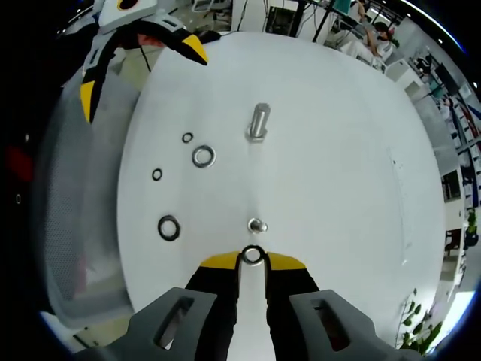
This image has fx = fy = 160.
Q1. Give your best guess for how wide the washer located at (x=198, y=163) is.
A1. I'd estimate 3.4 cm.

